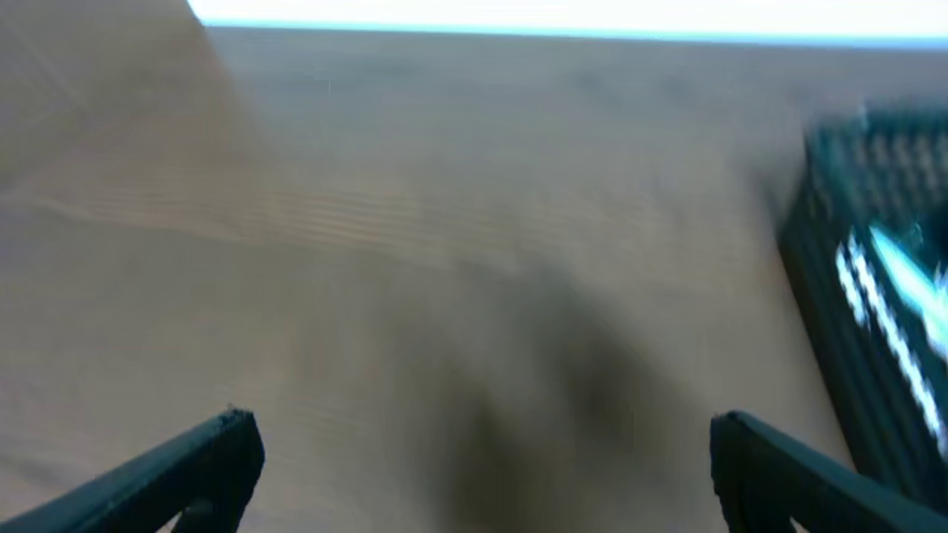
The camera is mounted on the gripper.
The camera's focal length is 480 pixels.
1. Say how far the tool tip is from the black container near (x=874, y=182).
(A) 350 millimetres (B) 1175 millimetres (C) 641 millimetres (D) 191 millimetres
(A)
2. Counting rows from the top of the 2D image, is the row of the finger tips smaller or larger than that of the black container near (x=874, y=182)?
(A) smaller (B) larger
(B)
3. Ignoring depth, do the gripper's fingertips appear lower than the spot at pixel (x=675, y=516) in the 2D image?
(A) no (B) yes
(A)
